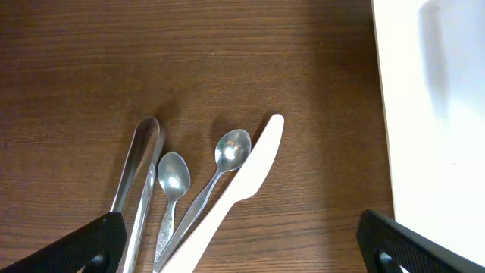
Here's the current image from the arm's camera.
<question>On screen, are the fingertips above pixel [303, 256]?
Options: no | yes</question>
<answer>yes</answer>
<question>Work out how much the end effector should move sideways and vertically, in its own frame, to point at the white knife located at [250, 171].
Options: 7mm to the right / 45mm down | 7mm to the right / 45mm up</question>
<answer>7mm to the right / 45mm down</answer>
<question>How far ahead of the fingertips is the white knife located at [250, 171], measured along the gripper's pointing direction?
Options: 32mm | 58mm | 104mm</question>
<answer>104mm</answer>
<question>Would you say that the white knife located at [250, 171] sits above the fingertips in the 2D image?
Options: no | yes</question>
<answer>yes</answer>
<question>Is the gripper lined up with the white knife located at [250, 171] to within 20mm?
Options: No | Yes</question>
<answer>No</answer>
